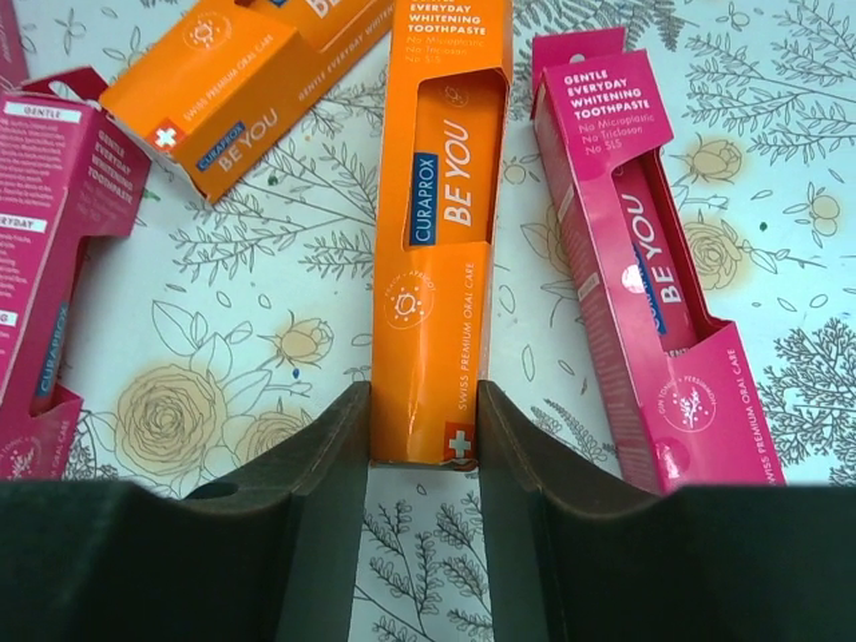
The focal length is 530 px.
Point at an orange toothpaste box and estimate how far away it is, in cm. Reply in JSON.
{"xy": [450, 59], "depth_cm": 15.8}
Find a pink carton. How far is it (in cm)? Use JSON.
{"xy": [685, 413], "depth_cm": 14.8}
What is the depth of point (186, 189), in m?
0.203
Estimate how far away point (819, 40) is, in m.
0.212
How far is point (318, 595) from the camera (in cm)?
7.7
